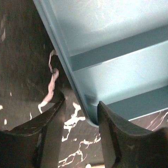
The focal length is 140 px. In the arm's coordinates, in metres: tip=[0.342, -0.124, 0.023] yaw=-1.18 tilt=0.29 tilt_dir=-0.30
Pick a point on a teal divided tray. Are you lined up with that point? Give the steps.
Teal divided tray: at (127, 70)
Spot straight below the gripper: (80, 102)
Offset right in the image: about 0.049 m
Offset up in the image: about 0.032 m
Image right, in the arm's axes = (cos(yaw), sin(yaw)) = (cos(-1.18), sin(-1.18)) = (0.381, -0.925)
Image up, in the arm's axes = (-sin(yaw), cos(yaw)) = (0.925, 0.381)
Move = offset right * image right + offset up * image up = 0.049 * (0.381, -0.925) + 0.032 * (0.925, 0.381) = (0.048, -0.033) m
Target = tip + move = (0.342, -0.124) + (0.048, -0.033) = (0.390, -0.157) m
Distance to move = sqrt(0.048^2 + (-0.033)^2) = 0.058 m
Lined up (within 0.02 m)? 0.058 >= 0.02, so no
